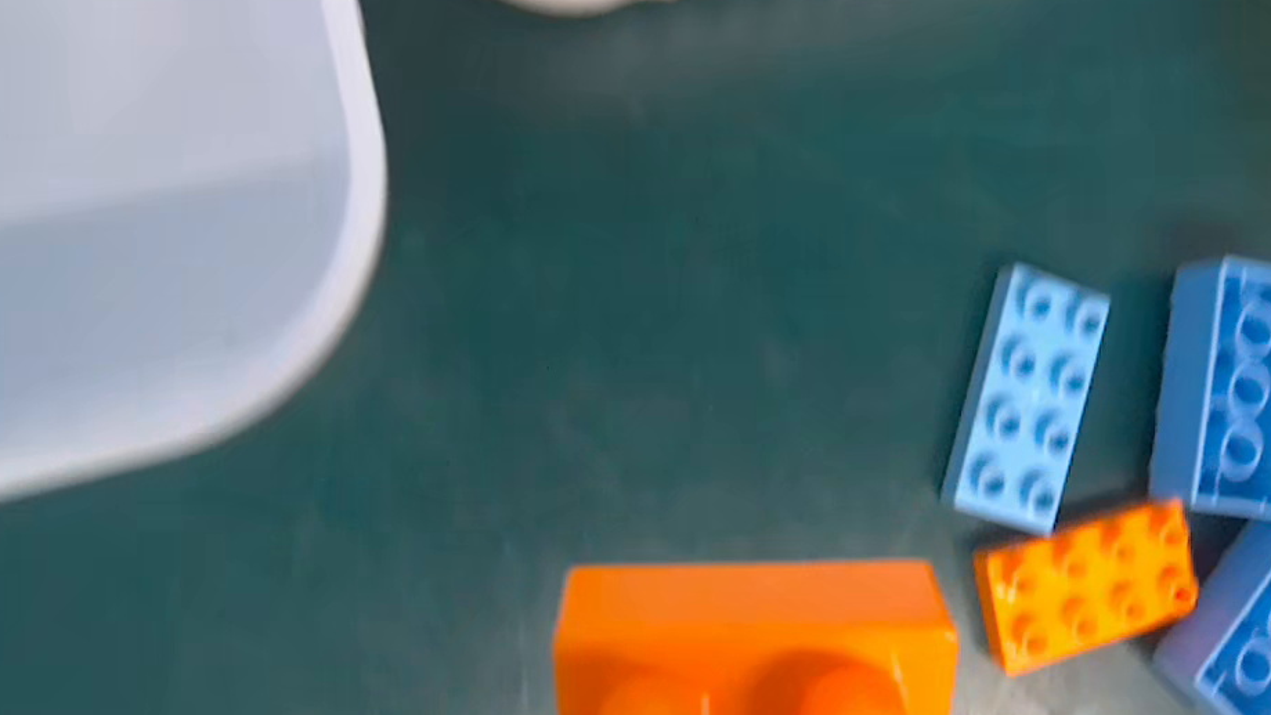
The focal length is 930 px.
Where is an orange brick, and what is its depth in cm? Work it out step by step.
Location: (1075, 591)
Edges: (1072, 530), (1106, 644)
Size in pixels = sqrt((1106 - 1072)^2 + (644 - 530)^2) = 119 px
Real size: about 3.4 cm
Distance = focal length * real size / size in pixels = 930 * 3.4 / 119 = 26.6 cm
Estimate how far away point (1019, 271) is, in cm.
25.6
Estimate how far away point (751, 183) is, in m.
0.248
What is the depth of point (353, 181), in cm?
16.2
